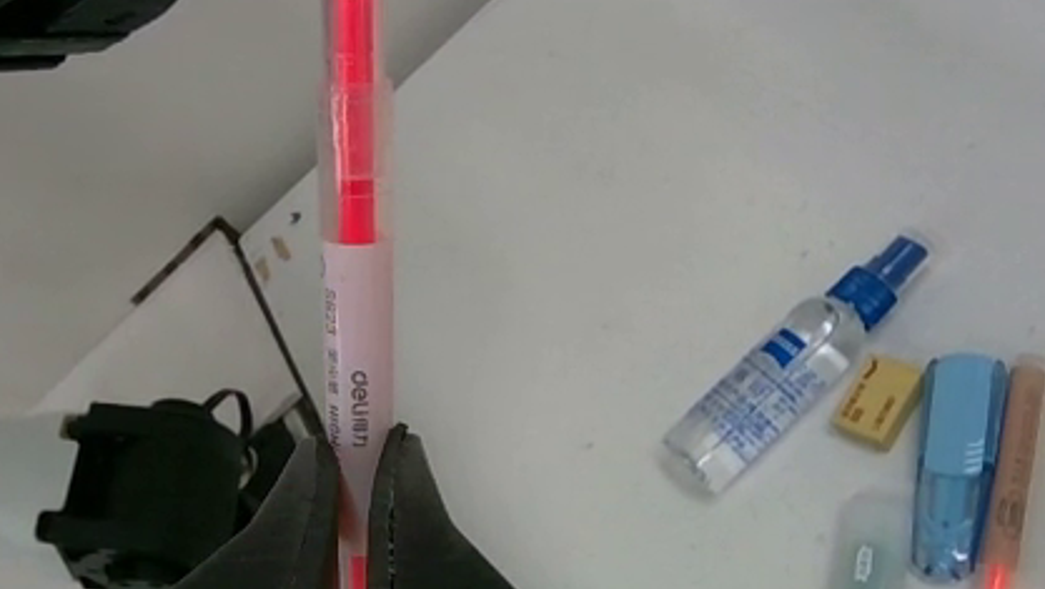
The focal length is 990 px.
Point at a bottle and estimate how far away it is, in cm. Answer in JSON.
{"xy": [785, 374], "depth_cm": 38.6}
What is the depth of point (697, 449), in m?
0.399
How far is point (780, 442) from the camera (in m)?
0.404
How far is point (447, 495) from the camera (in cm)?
49.0
